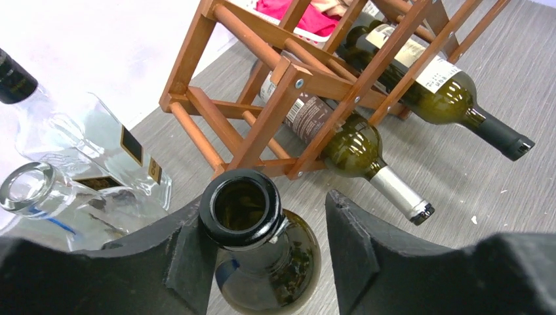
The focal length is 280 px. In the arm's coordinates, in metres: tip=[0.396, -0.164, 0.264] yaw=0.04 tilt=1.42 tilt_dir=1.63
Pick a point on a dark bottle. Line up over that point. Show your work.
Dark bottle: pixel (267, 272)
Where the gripper would land: (296, 274)
Gap right in the picture ≈ -0.005 m
Gap up in the picture ≈ -0.036 m
Picture right, in the arm's axes = (cos(yaw), sin(yaw)) = (cos(0.04), sin(0.04)) = (0.999, 0.040)
Picture up, in the arm's axes = (-sin(yaw), cos(yaw)) = (-0.040, 0.999)
Move = gap right * picture right + gap up * picture up = -0.005 * (0.999, 0.040) + (-0.036) * (-0.040, 0.999) = (-0.004, -0.036) m
New position = tip + move = (0.396, -0.164) + (-0.004, -0.036) = (0.392, -0.200) m
Distance to move = sqrt((-0.004)^2 + (-0.036)^2) = 0.036 m
Already lined up (within 0.02 m)? 0.036 >= 0.02, so no
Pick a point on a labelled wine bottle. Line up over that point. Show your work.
Labelled wine bottle: pixel (438, 98)
Where the gripper would land: (296, 274)
Gap right in the picture ≈ 0.190 m
Gap up in the picture ≈ 0.186 m
Picture right, in the arm's axes = (cos(yaw), sin(yaw)) = (cos(0.04), sin(0.04)) = (0.999, 0.040)
Picture up, in the arm's axes = (-sin(yaw), cos(yaw)) = (-0.040, 0.999)
Move = gap right * picture right + gap up * picture up = 0.190 * (0.999, 0.040) + 0.186 * (-0.040, 0.999) = (0.182, 0.193) m
New position = tip + move = (0.396, -0.164) + (0.182, 0.193) = (0.578, 0.029) m
Distance to move = sqrt(0.182^2 + 0.193^2) = 0.265 m
Already lined up (within 0.02 m)? 0.265 >= 0.02, so no
